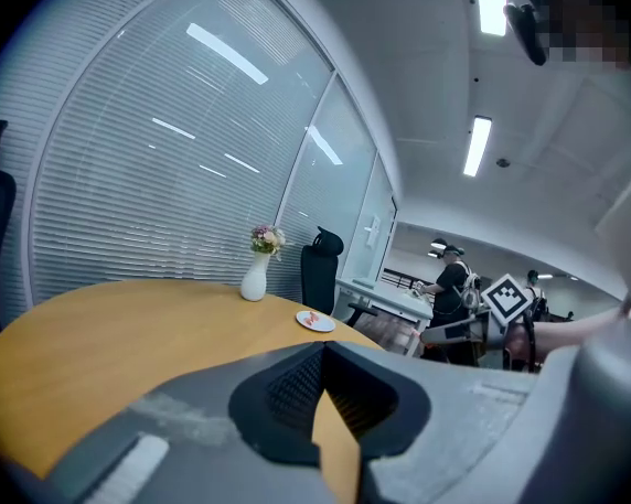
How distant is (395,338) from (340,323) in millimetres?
2259

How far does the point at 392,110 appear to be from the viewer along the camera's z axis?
1.968 metres

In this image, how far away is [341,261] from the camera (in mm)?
1786

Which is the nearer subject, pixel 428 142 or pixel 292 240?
pixel 292 240

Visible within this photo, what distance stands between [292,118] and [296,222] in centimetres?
65.8

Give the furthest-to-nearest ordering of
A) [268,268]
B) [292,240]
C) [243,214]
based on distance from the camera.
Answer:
[292,240] → [268,268] → [243,214]

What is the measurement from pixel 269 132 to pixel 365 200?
1.416 m

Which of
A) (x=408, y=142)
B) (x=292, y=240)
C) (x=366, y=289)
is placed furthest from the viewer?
(x=408, y=142)

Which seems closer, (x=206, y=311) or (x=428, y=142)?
(x=206, y=311)

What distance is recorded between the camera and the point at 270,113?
732 millimetres

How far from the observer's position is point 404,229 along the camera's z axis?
419.3 centimetres

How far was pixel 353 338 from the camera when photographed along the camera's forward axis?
0.566 m

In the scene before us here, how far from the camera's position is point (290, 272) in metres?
1.177

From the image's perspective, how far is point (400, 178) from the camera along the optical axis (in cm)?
299.8

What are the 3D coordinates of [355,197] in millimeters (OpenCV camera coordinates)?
(427, -577, 1694)

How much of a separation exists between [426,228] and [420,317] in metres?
2.744

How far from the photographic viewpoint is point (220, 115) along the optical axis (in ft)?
1.829

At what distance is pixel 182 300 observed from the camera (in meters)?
0.443

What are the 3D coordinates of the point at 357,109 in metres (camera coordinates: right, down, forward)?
(0.407, -1.393, 1.308)

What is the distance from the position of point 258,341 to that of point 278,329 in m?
0.099

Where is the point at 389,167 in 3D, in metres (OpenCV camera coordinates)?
(1.153, -1.330, 2.299)

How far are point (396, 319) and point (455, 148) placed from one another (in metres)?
3.630

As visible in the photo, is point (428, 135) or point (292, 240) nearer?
point (292, 240)
